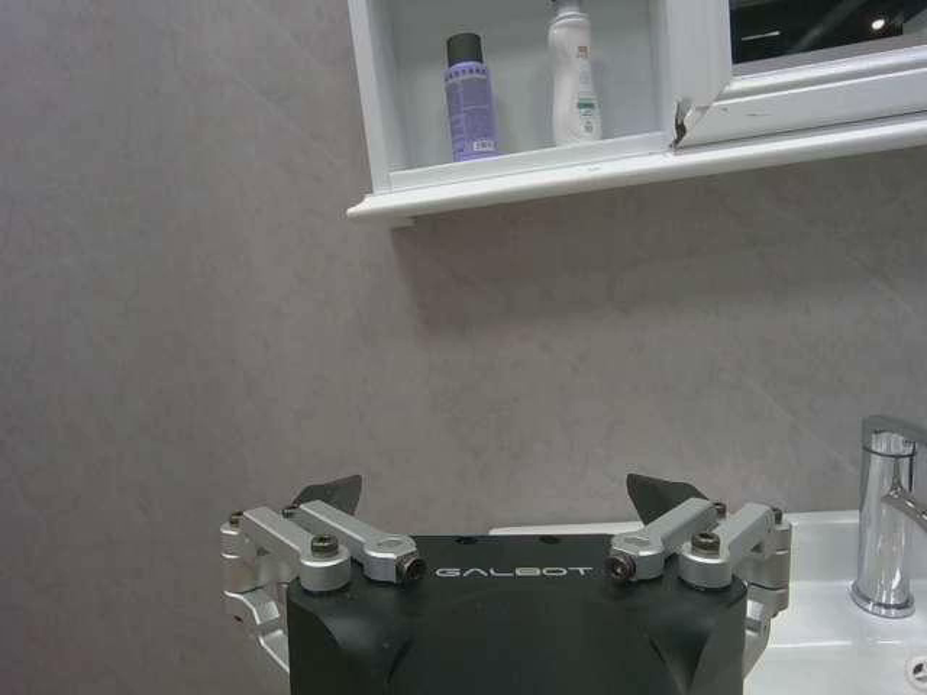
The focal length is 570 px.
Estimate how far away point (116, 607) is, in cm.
79.4
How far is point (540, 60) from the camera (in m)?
0.572
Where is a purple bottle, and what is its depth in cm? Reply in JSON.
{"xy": [471, 99], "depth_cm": 55.3}
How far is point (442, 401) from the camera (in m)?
0.656
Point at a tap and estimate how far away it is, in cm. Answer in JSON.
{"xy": [887, 513], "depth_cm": 53.6}
